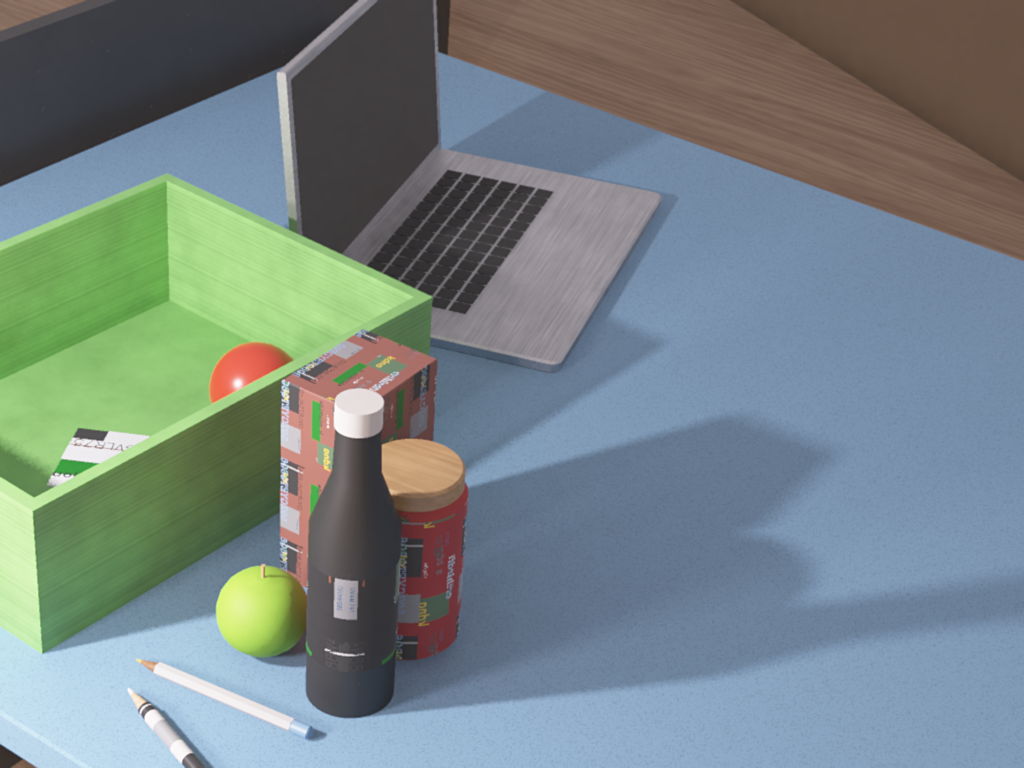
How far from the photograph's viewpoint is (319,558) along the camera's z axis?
129.8cm

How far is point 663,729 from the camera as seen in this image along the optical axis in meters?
1.37

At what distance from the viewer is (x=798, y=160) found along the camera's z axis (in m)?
3.90

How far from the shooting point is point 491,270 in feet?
6.12

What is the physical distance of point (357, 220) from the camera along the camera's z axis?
1884 millimetres

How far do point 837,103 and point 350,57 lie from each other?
97.80 inches

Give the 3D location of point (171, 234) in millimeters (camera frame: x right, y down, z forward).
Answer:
(-294, -129, 1764)

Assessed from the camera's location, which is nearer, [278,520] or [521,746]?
[521,746]

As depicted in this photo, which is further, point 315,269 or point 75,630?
point 315,269

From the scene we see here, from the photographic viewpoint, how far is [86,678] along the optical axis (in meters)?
1.37

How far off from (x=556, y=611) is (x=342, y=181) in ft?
1.76

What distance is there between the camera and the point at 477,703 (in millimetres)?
1379

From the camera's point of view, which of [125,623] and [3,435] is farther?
[3,435]

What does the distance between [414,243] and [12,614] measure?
0.63 metres

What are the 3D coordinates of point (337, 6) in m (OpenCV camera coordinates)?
(-0.200, -0.433, 2.343)

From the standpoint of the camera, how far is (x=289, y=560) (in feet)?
4.82

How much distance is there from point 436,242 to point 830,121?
230.5 cm

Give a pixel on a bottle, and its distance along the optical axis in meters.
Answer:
(353,570), 1.292 meters
